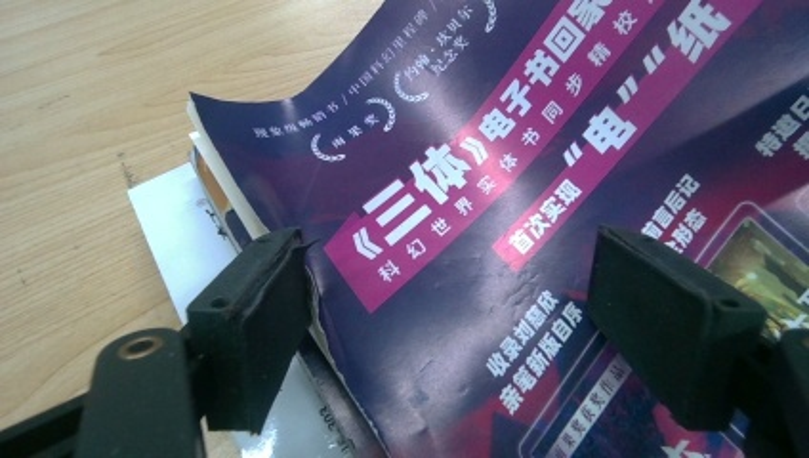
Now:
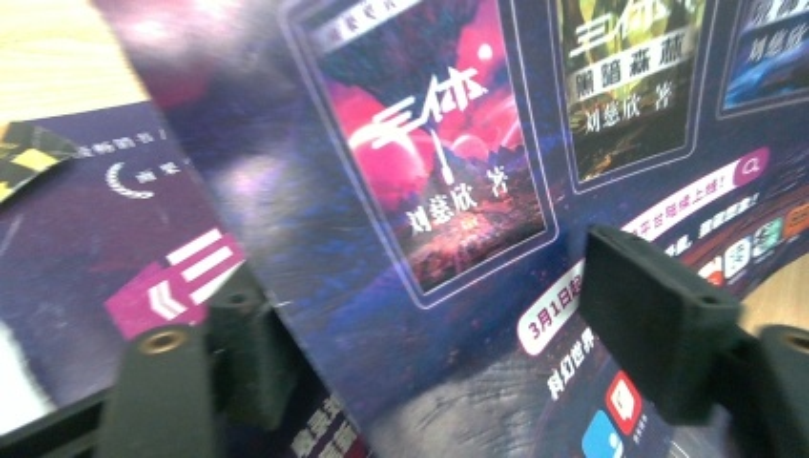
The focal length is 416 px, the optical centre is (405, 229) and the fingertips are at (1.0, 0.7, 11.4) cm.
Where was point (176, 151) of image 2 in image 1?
[358, 114]
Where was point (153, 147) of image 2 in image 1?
[340, 115]
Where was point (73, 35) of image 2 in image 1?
[267, 52]
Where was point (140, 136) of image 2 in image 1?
[329, 107]
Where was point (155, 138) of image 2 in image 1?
[340, 105]
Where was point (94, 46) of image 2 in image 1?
[284, 58]
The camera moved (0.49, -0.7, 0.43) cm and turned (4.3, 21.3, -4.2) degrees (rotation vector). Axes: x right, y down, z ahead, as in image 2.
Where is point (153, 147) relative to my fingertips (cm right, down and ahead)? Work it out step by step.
Same point in image 1: (340, 115)
Lens distortion: small, but the point shifts too little to triangulate reliably
Estimated depth ≈ 11.9 cm
Right of the camera = (x − centre x) × depth / focal length = (153 − 405) × 11.9 / 416 = -7.2 cm
Down from the camera = (y − centre y) × depth / focal length = (147 − 229) × 11.9 / 416 = -2.3 cm
From the fingertips = (right, down, depth) − fingertips = (-7.2, -2.3, 11.9) − (1.0, 0.7, 11.4) = (-8.2, -3.0, 0.5) cm
Between the fingers? no
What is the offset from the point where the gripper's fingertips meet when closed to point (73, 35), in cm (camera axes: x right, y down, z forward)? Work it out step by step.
Same point in image 1: (267, 52)
Lens distortion: small, but the point shifts too little to triangulate reliably
Estimated depth ≈ 17.0 cm
Right of the camera ≈ -13.7 cm
Down from the camera ≈ -8.0 cm
From the fingertips = (right, down, depth) − fingertips = (-13.7, -8.0, 17.0) − (1.0, 0.7, 11.4) = (-14.7, -8.7, 5.6) cm
Between the fingers? no
